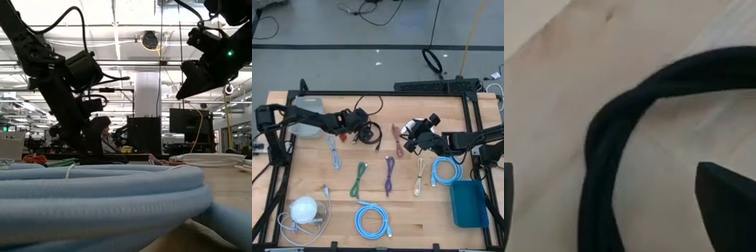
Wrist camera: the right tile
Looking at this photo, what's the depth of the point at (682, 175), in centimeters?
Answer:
12.6 centimeters.
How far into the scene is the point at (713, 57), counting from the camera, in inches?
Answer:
5.1 inches.
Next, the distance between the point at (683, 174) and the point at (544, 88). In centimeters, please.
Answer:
5.7 centimeters.
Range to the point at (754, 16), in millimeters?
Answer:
148 millimeters.
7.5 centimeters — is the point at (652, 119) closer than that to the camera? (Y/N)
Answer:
N.
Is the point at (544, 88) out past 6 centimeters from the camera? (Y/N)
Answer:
Y.
